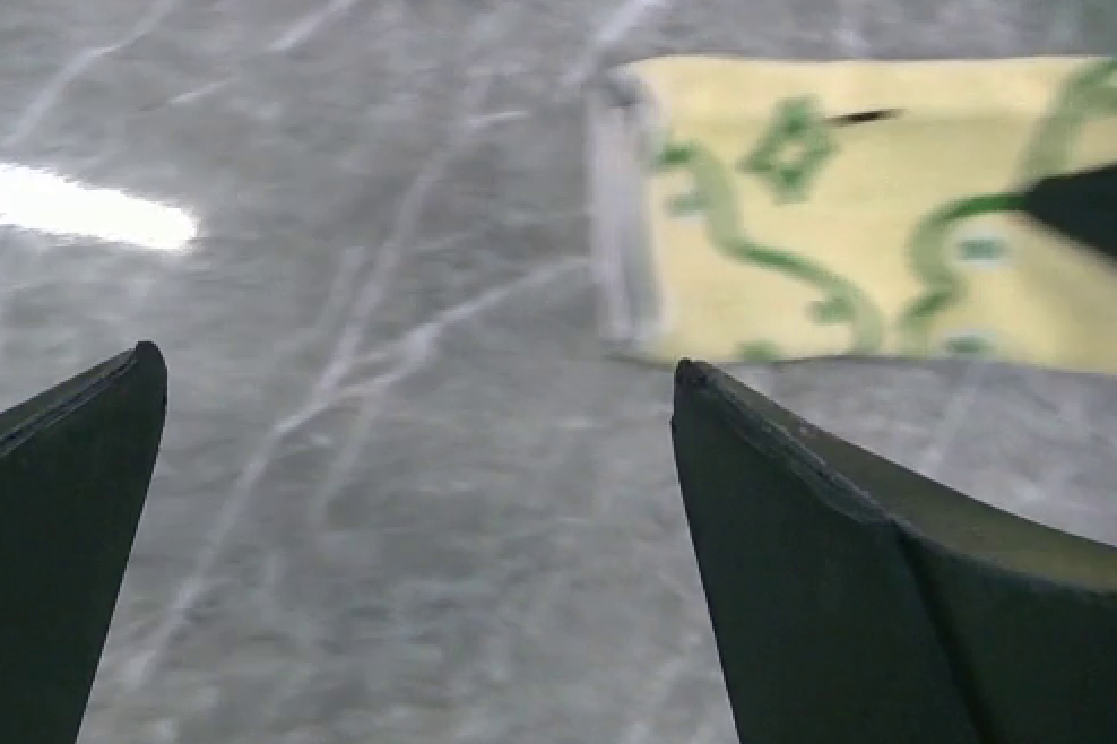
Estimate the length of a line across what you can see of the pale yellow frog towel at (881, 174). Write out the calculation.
True size ≈ 12.7 cm
Edges: (880, 353), (883, 63)
Size in the image = √((883 - 880)² + (353 - 63)²) = 290 px
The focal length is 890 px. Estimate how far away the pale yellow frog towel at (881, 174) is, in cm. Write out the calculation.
Depth = focal length · true size / size in the image = 890 · 12.7 / 290 = 39.0 cm
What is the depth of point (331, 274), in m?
0.353
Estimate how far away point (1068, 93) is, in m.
0.364
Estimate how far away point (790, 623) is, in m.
0.097
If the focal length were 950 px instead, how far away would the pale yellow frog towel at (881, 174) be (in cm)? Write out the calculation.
Depth = focal length · true size / size in the image = 950 · 12.7 / 290 = 41.6 cm
